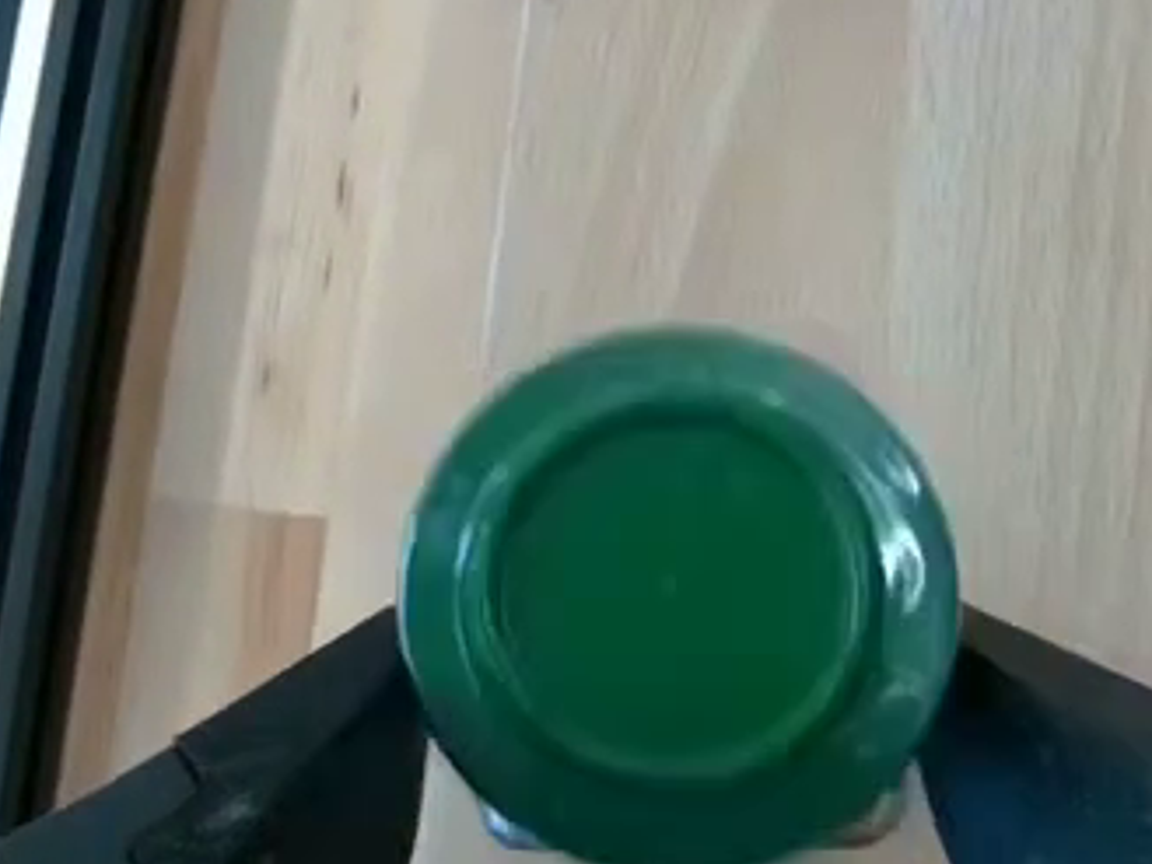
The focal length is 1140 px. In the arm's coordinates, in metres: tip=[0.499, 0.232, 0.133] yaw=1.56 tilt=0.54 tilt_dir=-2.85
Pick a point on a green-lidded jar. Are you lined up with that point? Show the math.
Green-lidded jar: at (684, 582)
Going straight down, the gripper lands at: (675, 651)
Offset right in the image ≈ 0.004 m
Offset up in the image ≈ 0.005 m
Image right, in the arm's axes = (cos(yaw), sin(yaw)) = (cos(1.56), sin(1.56)) = (0.011, 1.000)
Image up, in the arm's axes = (-sin(yaw), cos(yaw)) = (-1.000, 0.011)
Move = offset right × image right + offset up × image up = 0.004 × (0.011, 1.000) + 0.005 × (-1.000, 0.011) = (-0.005, 0.004) m
Goal = tip + move = (0.499, 0.232) + (-0.005, 0.004) = (0.494, 0.236) m
Length of the move = √((-0.005)² + 0.004²) = 0.006 m
Lined up (within 0.02 m)? 0.006 < 0.02, so yes
